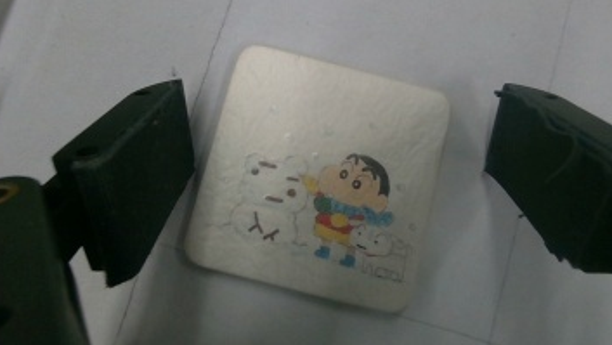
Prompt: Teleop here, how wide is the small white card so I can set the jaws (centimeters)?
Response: 5.7

